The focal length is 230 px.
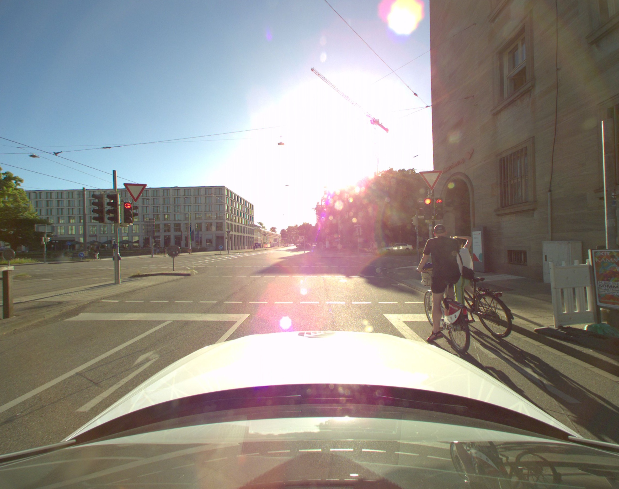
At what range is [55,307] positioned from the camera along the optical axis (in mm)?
5672

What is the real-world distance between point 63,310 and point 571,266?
10.2 metres

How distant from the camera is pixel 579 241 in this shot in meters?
6.50

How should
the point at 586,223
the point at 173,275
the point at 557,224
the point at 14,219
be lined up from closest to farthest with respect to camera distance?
the point at 586,223 → the point at 557,224 → the point at 173,275 → the point at 14,219

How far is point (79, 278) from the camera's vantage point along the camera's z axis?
12.0 metres

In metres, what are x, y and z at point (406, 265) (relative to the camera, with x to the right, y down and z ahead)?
(6.52, 1.53, 16.34)

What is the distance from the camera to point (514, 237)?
869 cm

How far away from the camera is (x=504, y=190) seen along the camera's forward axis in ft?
30.0

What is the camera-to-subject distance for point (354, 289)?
26.0 ft

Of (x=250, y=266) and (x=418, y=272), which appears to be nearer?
(x=418, y=272)

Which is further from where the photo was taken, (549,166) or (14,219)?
(14,219)

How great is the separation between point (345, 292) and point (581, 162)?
7.52 meters

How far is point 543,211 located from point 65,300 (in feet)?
48.5

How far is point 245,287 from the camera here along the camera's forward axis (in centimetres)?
852

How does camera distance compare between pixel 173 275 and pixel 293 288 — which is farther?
pixel 173 275

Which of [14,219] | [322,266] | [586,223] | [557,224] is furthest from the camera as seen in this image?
[14,219]

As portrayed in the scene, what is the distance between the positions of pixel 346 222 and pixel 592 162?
3851cm

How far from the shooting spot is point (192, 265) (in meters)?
18.9

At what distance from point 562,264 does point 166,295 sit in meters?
9.19

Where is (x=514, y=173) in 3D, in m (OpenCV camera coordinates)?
(7.53, -2.57, 8.67)

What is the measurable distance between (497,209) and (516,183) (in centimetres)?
119

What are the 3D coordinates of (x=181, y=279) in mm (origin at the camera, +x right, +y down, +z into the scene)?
(-5897, 1619, 10347)

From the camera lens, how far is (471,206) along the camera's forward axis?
36.1 ft
